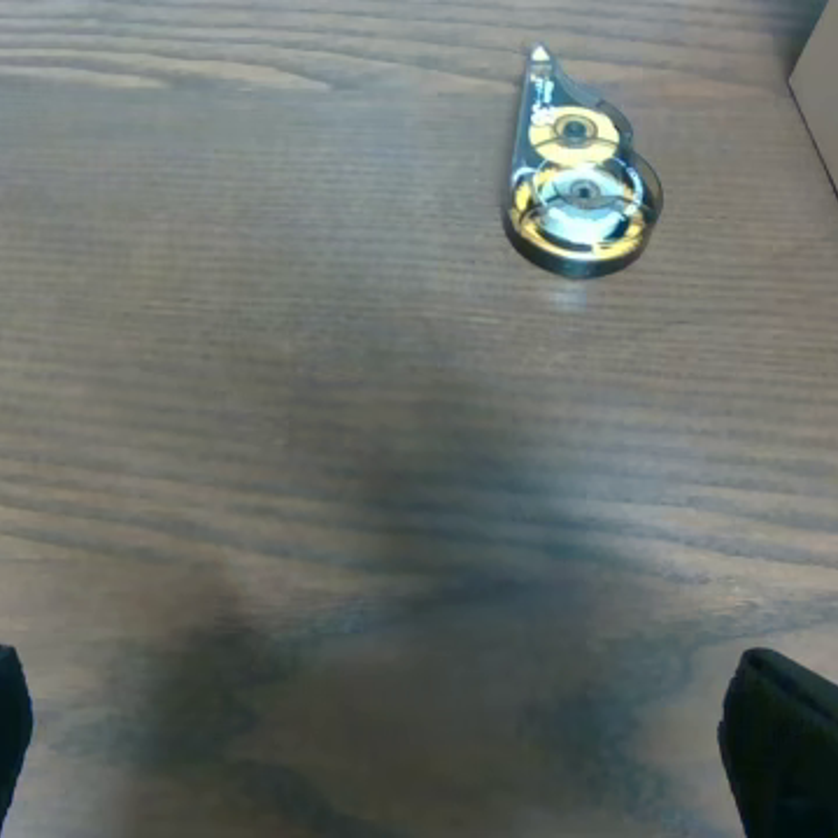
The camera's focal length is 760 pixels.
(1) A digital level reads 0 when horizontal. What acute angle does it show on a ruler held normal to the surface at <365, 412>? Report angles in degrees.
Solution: 90°
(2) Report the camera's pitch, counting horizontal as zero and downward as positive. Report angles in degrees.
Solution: 61°
